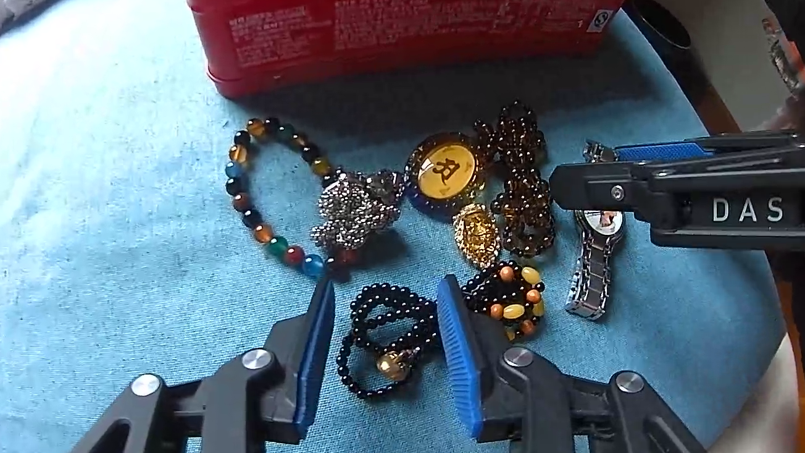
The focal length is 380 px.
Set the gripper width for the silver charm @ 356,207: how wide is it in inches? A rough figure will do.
Approx. 1 inch
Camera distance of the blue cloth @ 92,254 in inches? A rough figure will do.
Approx. 5 inches
